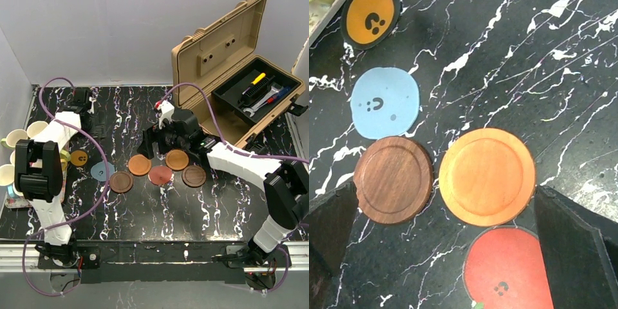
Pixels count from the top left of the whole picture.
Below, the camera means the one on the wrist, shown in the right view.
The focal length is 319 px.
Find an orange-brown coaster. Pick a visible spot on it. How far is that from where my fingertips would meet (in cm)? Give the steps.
Where the fingertips would meet: at (442, 192), depth ≈ 14.9 cm
Orange-brown coaster: at (487, 175), depth ≈ 28.9 cm
Forward = object depth − fingertip depth = 28.9 − 14.9 = 14.0 cm
Right of the fingertips ≈ 3.4 cm
Down from the fingertips ≈ 0.2 cm
Distance = √(forward² + right² + down²) = √(14.0² + 3.4² + 0.2²) = 14.4 cm
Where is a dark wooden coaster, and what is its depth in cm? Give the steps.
Position in the image: (393, 180)
Edges: (385, 137), (402, 221)
Apparent span = √((402 − 385)² + (221 − 137)²) = 86 px
Real span ≈ 8.8 cm
Distance = focal length × real span / apparent span = 319 × 8.8 / 86 = 32.6 cm
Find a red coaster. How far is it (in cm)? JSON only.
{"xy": [509, 276], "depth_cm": 27.1}
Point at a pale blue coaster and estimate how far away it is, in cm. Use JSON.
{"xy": [384, 102], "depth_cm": 34.7}
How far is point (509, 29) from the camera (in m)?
0.316
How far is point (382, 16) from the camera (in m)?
0.371
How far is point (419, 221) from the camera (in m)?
0.309
